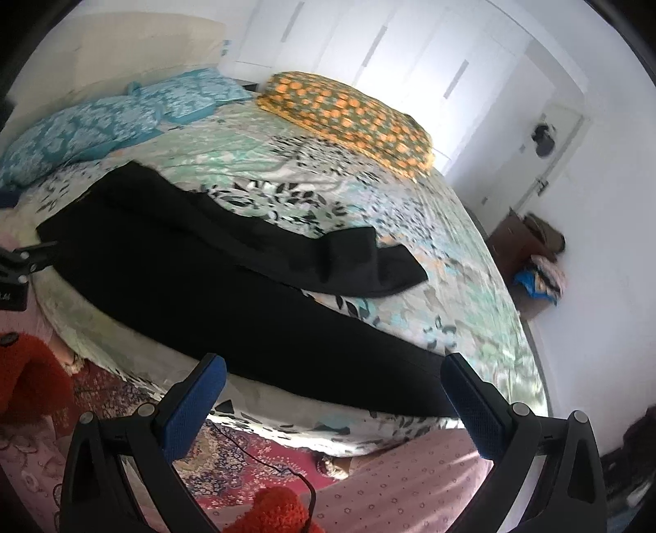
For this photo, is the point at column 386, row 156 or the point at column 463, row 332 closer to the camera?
the point at column 463, row 332
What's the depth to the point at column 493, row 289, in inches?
29.0 in
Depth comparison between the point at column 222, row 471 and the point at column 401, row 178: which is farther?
the point at column 401, row 178
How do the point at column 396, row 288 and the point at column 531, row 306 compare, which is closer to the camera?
the point at column 396, row 288
